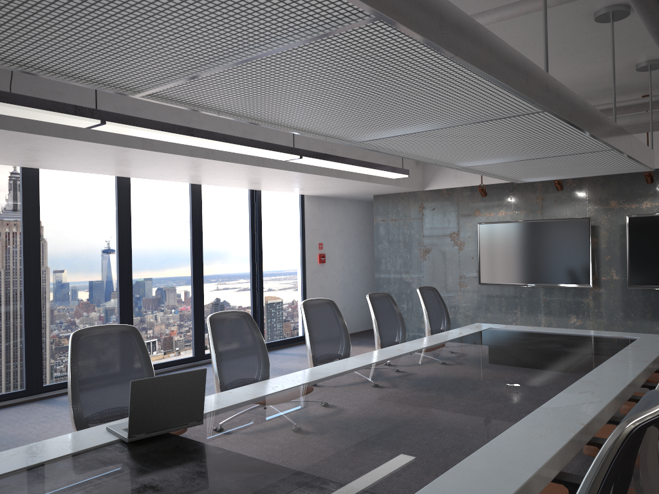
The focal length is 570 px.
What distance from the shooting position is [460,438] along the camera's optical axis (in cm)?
247

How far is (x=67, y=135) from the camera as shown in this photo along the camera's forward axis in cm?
469

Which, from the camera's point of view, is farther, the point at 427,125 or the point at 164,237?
the point at 164,237

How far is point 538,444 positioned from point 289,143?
5.10 metres

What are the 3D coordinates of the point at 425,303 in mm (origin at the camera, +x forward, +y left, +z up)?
(6007, -1013, -593)

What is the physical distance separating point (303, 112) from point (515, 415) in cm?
188

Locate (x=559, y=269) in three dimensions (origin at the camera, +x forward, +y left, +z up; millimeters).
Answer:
(7958, -3208, -310)

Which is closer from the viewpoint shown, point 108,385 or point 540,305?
point 108,385

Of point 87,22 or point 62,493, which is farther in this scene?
point 62,493

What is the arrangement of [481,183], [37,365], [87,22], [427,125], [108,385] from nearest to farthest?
1. [87,22]
2. [108,385]
3. [427,125]
4. [37,365]
5. [481,183]

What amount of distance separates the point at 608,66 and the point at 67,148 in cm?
524

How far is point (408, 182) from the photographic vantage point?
29.6 ft

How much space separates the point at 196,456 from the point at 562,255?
6.80m

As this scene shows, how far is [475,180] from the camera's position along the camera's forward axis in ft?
29.0

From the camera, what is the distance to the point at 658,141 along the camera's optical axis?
24.0 ft

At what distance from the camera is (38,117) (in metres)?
3.58

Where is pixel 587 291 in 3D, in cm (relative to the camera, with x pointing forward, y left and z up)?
(786, -355, -62)

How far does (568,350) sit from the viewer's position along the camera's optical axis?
4.50 metres

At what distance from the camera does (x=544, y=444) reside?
7.73 ft

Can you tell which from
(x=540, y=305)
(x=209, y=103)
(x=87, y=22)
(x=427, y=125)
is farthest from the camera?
(x=540, y=305)

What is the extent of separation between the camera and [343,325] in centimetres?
494

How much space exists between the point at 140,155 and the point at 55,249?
74.0 inches

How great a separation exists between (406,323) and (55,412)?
5620mm
